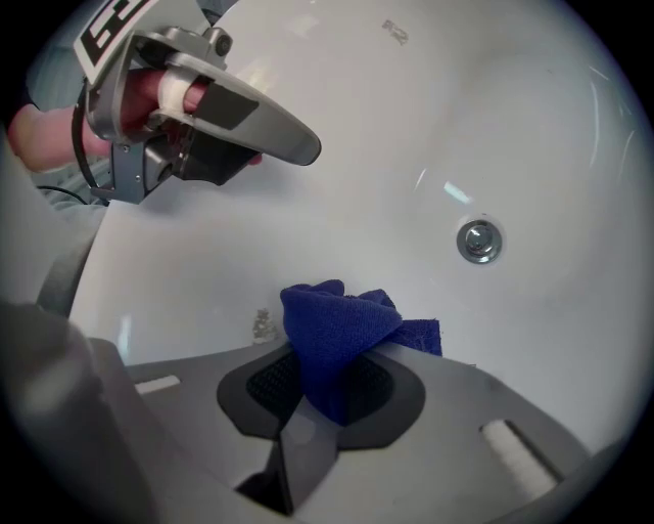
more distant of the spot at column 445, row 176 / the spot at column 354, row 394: the spot at column 445, row 176
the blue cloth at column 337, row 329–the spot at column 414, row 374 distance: 4 centimeters
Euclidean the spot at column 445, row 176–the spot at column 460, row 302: 22 centimeters
